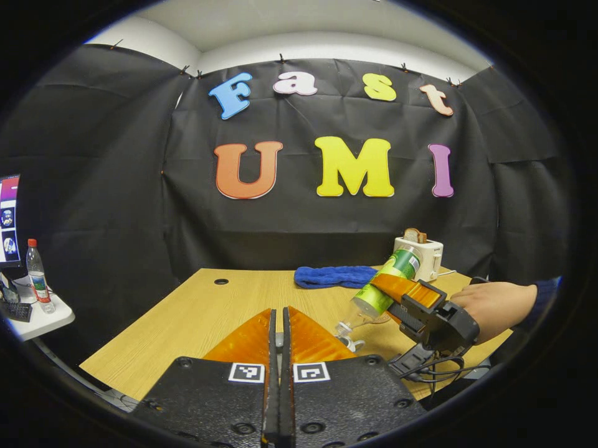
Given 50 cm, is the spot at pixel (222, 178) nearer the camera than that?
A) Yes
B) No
B
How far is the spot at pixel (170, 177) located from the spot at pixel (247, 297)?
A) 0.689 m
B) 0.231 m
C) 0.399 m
A
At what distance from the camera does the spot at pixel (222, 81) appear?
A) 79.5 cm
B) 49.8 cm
A
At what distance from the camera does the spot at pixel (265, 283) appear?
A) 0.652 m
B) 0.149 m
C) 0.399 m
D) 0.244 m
A
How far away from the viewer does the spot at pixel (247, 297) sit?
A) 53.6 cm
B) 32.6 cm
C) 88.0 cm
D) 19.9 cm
A
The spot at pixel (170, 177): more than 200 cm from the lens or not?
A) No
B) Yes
A
